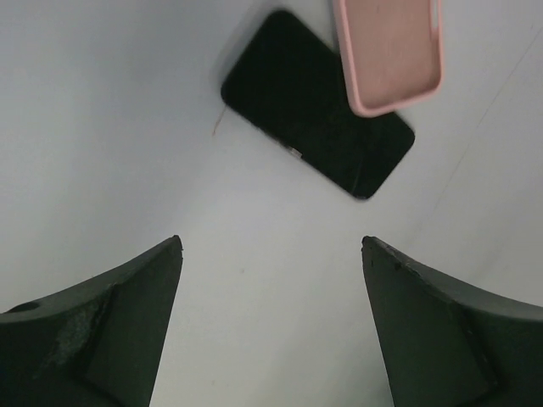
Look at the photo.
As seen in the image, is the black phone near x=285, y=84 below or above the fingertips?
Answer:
In the image, the black phone near x=285, y=84 is above the fingertips.
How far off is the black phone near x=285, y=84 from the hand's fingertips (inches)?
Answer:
About 4.8 inches.
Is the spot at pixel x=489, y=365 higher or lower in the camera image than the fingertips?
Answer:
In the camera image, the spot at pixel x=489, y=365 appears lower than the fingertips.
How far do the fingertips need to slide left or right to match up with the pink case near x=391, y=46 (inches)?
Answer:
3.3 inches right, roughly.
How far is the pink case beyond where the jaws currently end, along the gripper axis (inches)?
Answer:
Roughly 5.9 inches.
